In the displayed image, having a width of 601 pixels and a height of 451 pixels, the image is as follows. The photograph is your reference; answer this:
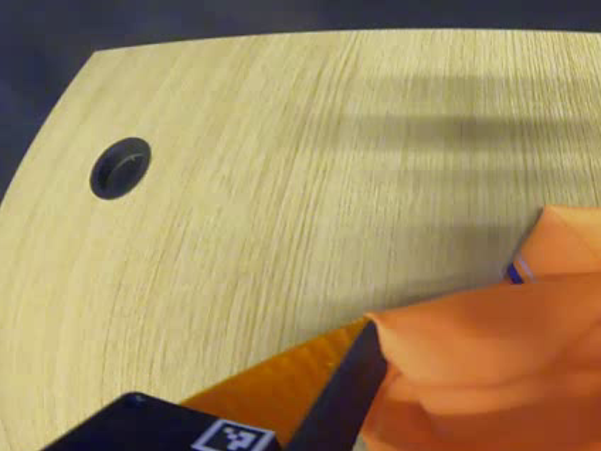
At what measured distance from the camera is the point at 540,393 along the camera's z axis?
0.138 m

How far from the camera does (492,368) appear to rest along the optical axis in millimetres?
144

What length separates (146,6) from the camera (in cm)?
30.7

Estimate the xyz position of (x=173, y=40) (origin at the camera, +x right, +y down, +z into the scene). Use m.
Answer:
(-0.117, -0.157, 0.338)

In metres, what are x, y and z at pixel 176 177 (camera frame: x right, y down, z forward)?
(-0.072, -0.026, 0.251)

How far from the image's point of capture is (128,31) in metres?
0.344

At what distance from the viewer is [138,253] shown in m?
0.236

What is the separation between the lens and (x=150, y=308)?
0.218 metres

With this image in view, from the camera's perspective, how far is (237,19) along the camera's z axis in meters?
0.292

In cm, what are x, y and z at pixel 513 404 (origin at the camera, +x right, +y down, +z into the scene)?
(6.8, 7.7, 14.1)

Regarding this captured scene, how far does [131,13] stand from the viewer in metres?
0.322

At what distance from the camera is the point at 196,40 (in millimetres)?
329
